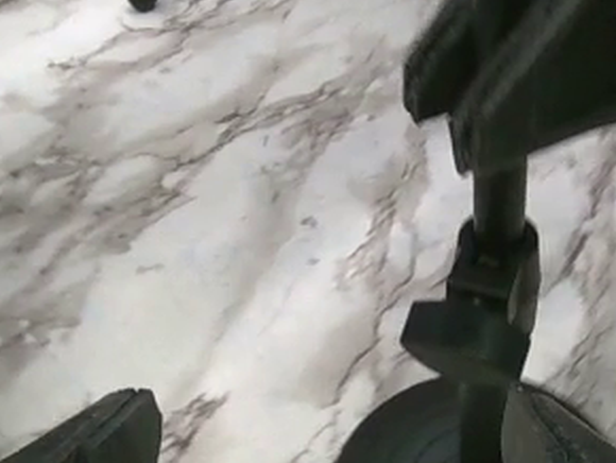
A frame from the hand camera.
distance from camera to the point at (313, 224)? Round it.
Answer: 41 centimetres
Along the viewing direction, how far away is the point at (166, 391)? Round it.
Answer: 35 centimetres
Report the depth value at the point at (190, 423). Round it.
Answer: 34 centimetres
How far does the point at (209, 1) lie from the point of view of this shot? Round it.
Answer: 55 centimetres
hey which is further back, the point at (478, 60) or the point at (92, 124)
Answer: the point at (92, 124)
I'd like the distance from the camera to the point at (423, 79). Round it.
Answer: 17 centimetres
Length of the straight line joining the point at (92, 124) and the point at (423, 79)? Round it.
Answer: 34 centimetres
